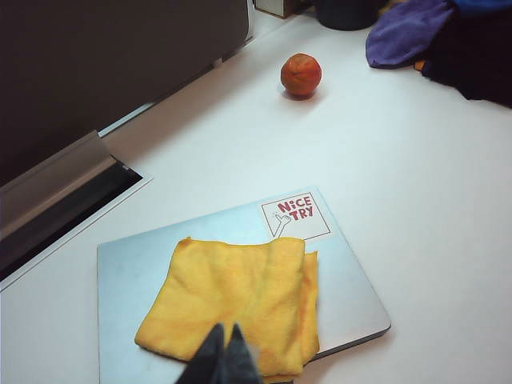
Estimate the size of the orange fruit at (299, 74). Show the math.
Actual span ~ 7.7 cm
Edges: (288, 91), (313, 57)
Span in pixels = sqrt((313 - 288)**2 + (91 - 57)**2) = 42 px
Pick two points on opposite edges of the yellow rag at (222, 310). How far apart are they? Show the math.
Actual span ~ 18.9 cm
Edges: (150, 310), (315, 310)
Span in pixels = 315 - 150 = 165 px
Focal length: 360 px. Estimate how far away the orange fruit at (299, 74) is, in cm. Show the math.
Depth = focal length * actual span / span in pixels = 360 * 7.7 / 42 = 66.0 cm
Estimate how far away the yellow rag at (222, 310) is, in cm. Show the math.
Depth = focal length * actual span / span in pixels = 360 * 18.9 / 165 = 41.2 cm
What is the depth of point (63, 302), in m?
0.471
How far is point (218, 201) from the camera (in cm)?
56.6
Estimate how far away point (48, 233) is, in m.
0.545
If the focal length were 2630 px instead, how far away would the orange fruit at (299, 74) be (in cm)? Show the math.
Depth = focal length * actual span / span in pixels = 2630 * 7.7 / 42 = 482.2 cm
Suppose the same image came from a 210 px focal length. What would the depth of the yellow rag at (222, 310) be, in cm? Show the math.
Depth = focal length * actual span / span in pixels = 210 * 18.9 / 165 = 24.1 cm
